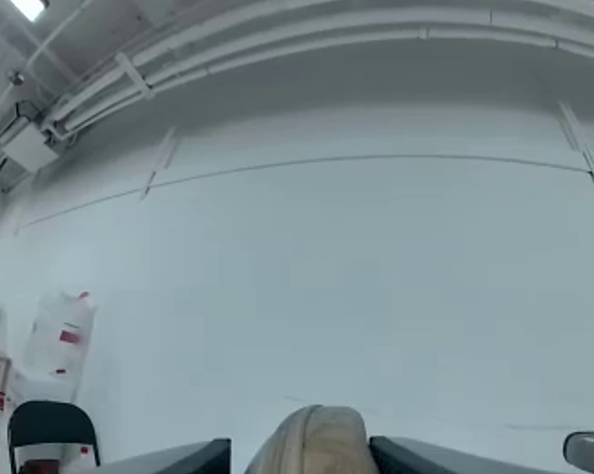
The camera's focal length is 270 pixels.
1. Depth estimate for the surface at (243, 214), please. Use inches. Reply in plain English.
It's 52.3 inches away.
2. Which is the far one, the surface at (181, 378) or the surface at (414, 168)? Reply in plain English.
The surface at (414, 168), it's more distant.
3. Is the surface at (265, 157) less than 30 inches out from the lens? Answer yes or no.
no
4. For the surface at (252, 411) and the surface at (153, 133), which is farther from the camera? Reply in plain English.
The surface at (153, 133) sits farther back.
5. I need the actual distance from the surface at (181, 378) to the surface at (153, 133), not the on-screen one. Use inches. Reply in plain English.
Roughly 76.9 inches in a straight line.
6. I need the actual distance from the surface at (265, 157) to the surface at (243, 214), not the on-screen one. Use inches. Reply in plain English.
approx 14.4 inches
7. What is the direct line distance between the surface at (252, 411) and the surface at (414, 168) (inches)? Reply in plain English.
Estimated: 47.1 inches.
8. What's the distance from my viewpoint to the surface at (392, 252) (inches)? Reply in plain English.
It's roughly 39.8 inches from the lens.
